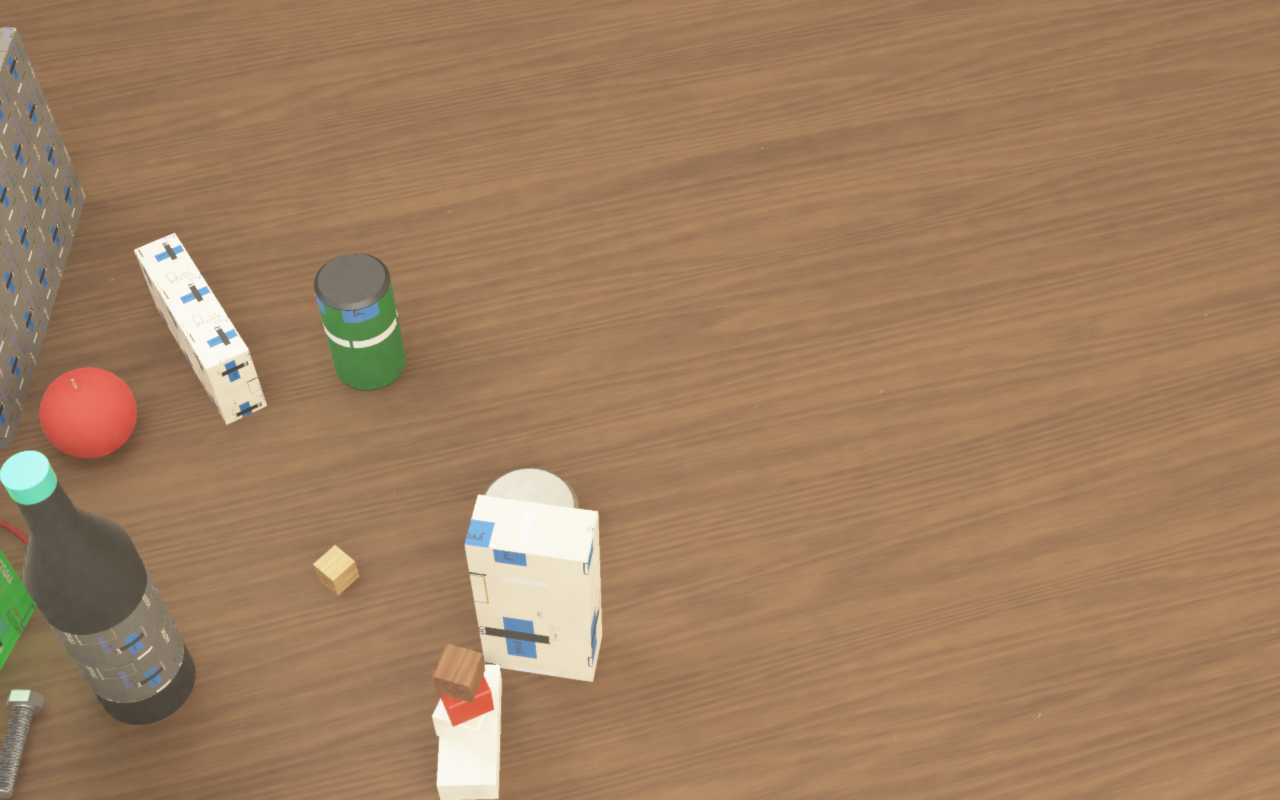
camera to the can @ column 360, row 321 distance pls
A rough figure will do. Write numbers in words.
One hundred twenty-eight centimetres.
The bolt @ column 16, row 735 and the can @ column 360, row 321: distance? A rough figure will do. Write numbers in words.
Forty-three centimetres.
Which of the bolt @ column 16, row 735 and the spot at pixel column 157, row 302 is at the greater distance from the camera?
The spot at pixel column 157, row 302.
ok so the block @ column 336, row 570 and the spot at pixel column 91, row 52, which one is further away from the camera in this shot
The spot at pixel column 91, row 52.
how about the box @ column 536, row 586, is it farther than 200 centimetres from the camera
No.
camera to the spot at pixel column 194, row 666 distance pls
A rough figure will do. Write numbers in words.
One hundred nineteen centimetres.
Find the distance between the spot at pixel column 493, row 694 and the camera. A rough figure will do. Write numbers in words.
One hundred eleven centimetres.
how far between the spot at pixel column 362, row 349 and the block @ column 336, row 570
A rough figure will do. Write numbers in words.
Twenty-one centimetres.
